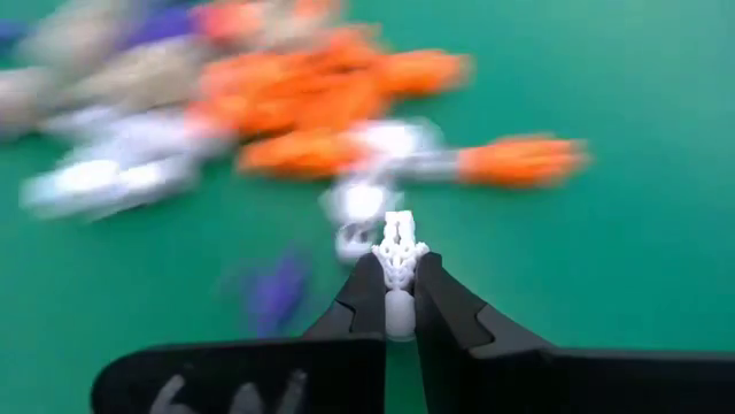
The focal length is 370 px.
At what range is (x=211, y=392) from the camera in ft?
0.118

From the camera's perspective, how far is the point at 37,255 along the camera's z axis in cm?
12.3

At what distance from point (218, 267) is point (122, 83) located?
0.240ft

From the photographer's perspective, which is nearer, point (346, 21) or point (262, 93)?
point (262, 93)

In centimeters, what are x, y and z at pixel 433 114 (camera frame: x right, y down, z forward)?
(2.7, -3.8, 15.5)

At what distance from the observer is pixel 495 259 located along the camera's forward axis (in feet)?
0.437

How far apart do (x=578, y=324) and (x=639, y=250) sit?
0.039 m

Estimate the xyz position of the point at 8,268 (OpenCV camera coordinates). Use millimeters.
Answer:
(-119, 20, 121)

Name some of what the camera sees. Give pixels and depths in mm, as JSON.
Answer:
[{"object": "small white trinket", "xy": [397, 244], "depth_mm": 109}]

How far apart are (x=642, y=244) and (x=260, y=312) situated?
140 millimetres

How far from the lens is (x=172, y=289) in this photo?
12.0 centimetres

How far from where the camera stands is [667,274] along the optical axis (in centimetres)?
13.5

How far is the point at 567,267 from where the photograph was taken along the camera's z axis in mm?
134

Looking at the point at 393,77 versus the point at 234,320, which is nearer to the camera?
the point at 234,320

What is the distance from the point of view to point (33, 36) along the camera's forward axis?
6.37 inches

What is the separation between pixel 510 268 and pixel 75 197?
14.9 centimetres

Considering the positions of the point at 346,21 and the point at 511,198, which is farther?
the point at 346,21

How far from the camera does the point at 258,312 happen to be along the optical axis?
11.8 centimetres
